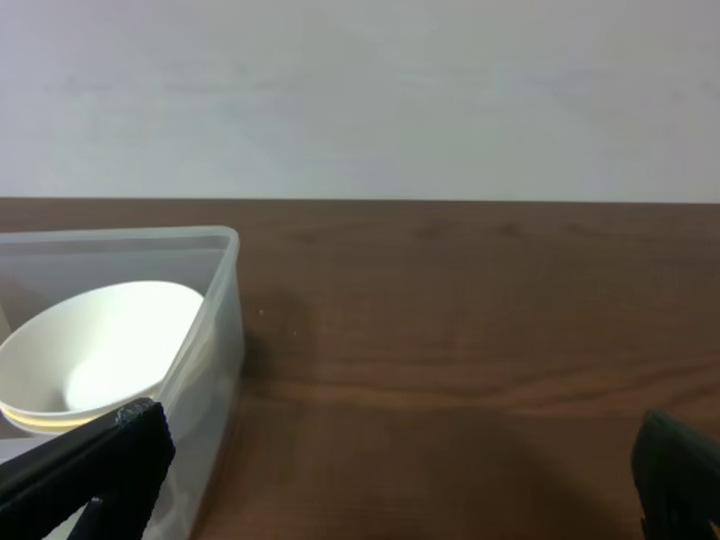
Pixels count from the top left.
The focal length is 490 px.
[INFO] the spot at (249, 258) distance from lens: 510 mm
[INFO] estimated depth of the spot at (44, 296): 353 mm
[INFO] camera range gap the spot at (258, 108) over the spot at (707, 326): 195 mm
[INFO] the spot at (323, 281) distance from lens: 466 mm
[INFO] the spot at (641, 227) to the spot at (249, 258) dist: 433 mm
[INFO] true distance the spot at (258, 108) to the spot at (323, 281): 239 mm
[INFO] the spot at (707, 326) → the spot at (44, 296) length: 505 mm
